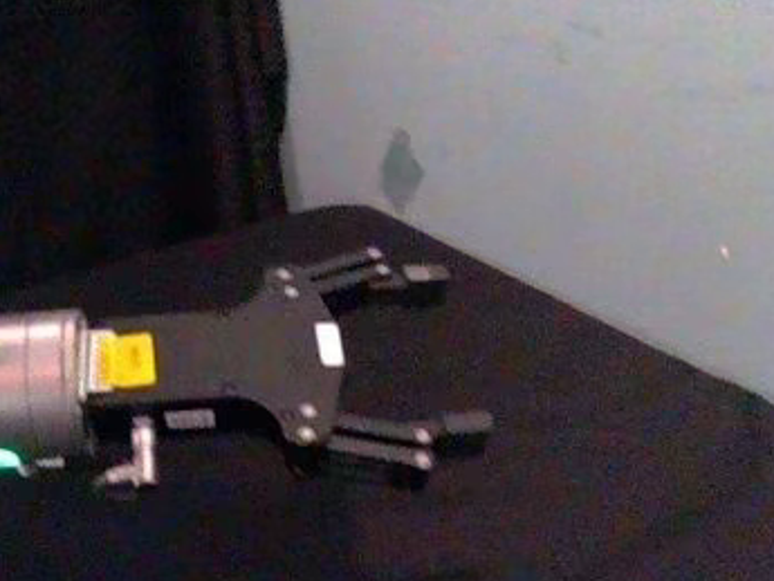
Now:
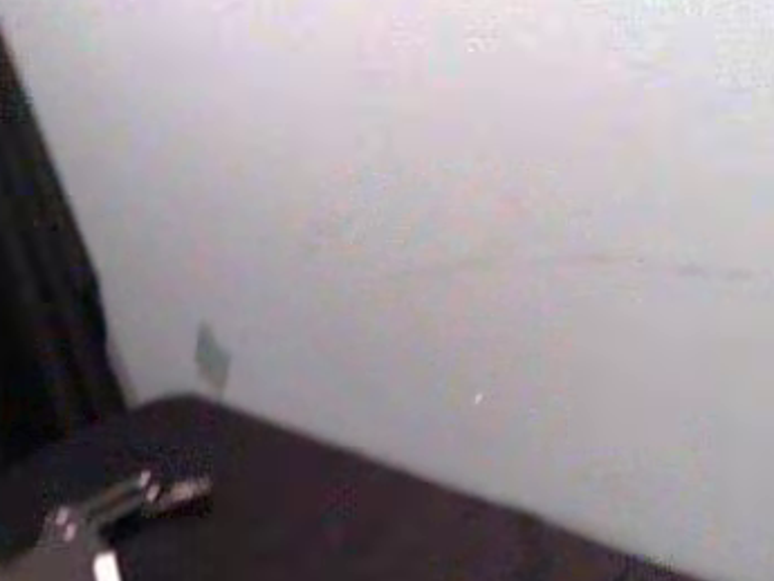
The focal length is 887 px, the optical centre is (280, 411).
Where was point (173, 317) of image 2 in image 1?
[367, 118]
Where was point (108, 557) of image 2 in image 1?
[331, 326]
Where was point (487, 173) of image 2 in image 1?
out of view
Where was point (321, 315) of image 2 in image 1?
[551, 134]
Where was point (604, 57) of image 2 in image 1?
out of view
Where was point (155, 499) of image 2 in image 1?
[387, 275]
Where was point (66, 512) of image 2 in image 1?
[285, 273]
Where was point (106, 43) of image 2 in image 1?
out of view
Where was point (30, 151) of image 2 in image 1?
out of view
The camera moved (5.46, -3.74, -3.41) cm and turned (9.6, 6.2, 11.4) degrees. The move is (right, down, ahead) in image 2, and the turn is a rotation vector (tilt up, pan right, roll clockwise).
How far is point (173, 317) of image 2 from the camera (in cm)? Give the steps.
In image 1: (367, 118)
Lens distortion: small
With the camera's turn undone = (367, 118) rotated by (-9.6, -6.2, -11.4) degrees = (227, 274)
Disparity in x = 227 − 173 = 54 px
Pixels from centre = 227 − 280 = -53 px
Depth = (focal length × move right − pixels from centre × move ahead) ÷ disparity = (887 × 5.46 − (-53) × (-3.41)) ÷ 54 = (4843.02 − 180.73) ÷ 54 = 4662.29 ÷ 54 = 86.3 cm
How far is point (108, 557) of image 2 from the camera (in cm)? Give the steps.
In image 1: (331, 326)
Lens distortion: small
With the camera's turn undone = (331, 326) rotated by (-9.6, -6.2, -11.4) degrees = (232, 475)
Disparity in x = 232 − 108 = 124 px
Pixels from centre = 232 − 280 = -48 px
Depth = (focal length × move right − pixels from centre × move ahead) ÷ disparity = (887 × 5.46 − (-48) × (-3.41)) ÷ 124 = (4843.02 − 163.68) ÷ 124 = 4679.34 ÷ 124 = 37.7 cm
